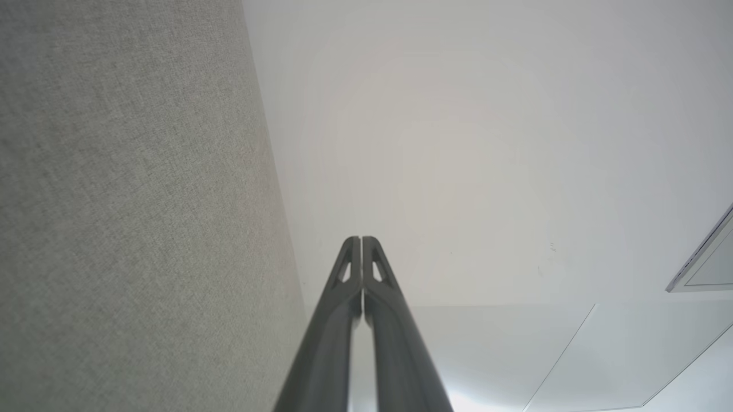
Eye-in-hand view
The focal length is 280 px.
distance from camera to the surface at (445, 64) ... 434 mm
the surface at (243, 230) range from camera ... 285 mm
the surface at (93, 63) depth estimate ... 130 mm
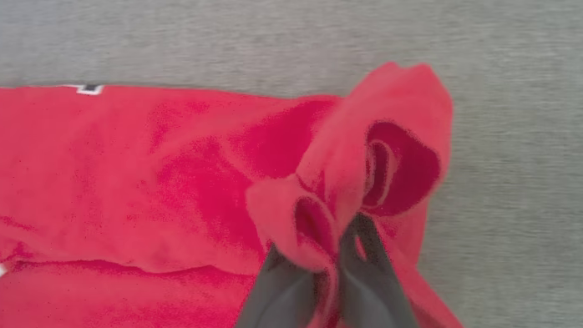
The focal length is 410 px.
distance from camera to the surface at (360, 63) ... 168 mm
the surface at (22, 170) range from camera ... 200 mm
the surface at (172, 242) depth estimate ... 175 mm
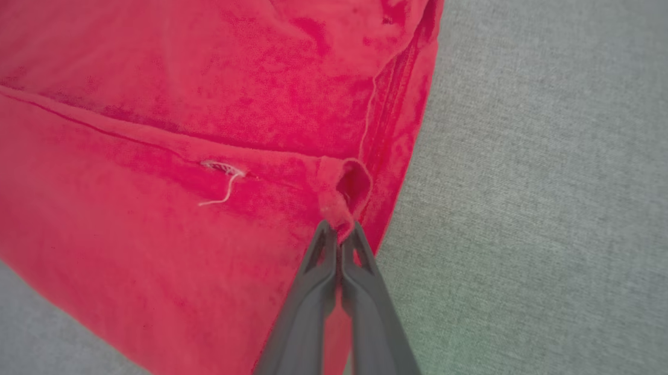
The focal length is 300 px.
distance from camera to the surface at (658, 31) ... 164 mm
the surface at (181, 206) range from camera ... 147 mm
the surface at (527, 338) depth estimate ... 122 mm
